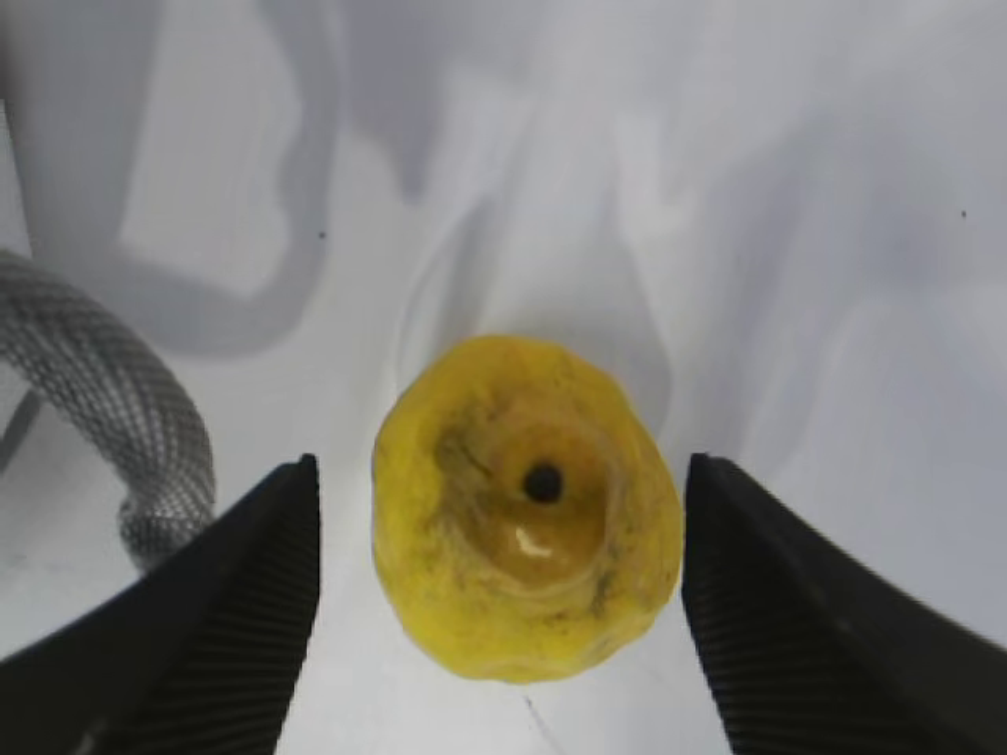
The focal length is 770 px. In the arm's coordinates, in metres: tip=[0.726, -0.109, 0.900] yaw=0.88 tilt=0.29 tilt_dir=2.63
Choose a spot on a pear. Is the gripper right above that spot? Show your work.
Pear: pixel (527, 504)
Spot straight below the gripper: (501, 488)
Offset right in the image ~ 0.004 m
Offset up in the image ~ -0.002 m
Image right, in the arm's axes = (cos(yaw), sin(yaw)) = (cos(0.88), sin(0.88)) = (0.637, 0.771)
Image up, in the arm's axes = (-sin(yaw), cos(yaw)) = (-0.771, 0.637)
Move = offset right * image right + offset up * image up = 0.004 * (0.637, 0.771) + (-0.002) * (-0.771, 0.637) = (0.004, 0.002) m
New position = tip + move = (0.726, -0.109) + (0.004, 0.002) = (0.730, -0.107) m
Length of the move = sqrt(0.004**2 + 0.002**2) = 0.004 m
Lined up (within 0.02 m)? 0.004 < 0.02, so yes
